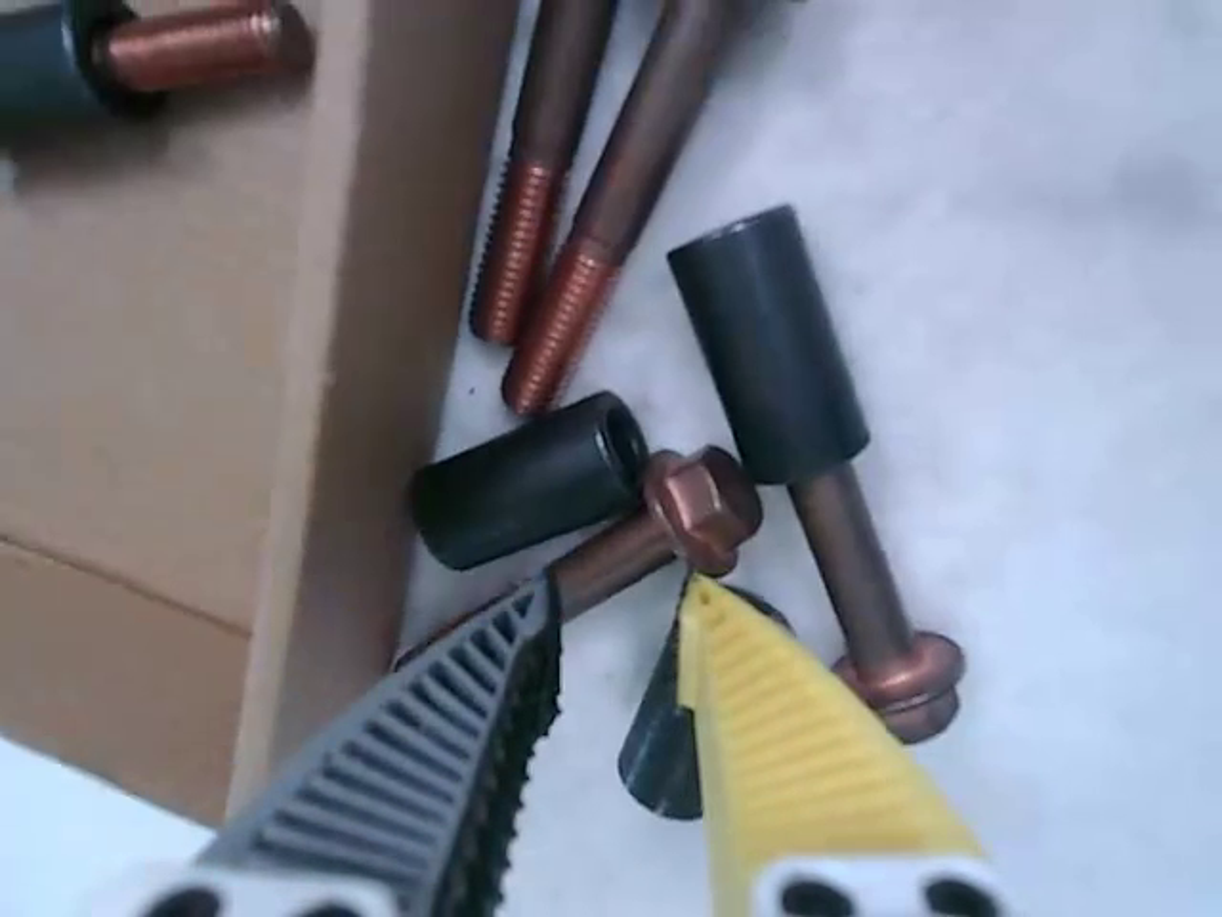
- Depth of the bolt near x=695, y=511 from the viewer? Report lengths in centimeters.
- around 12.8 centimeters
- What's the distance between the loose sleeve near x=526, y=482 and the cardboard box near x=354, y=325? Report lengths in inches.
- around 1.5 inches
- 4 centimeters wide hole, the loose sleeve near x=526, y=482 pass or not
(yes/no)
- yes
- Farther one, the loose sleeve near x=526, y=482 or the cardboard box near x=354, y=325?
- the loose sleeve
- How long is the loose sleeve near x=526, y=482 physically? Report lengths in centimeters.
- around 4.1 centimeters
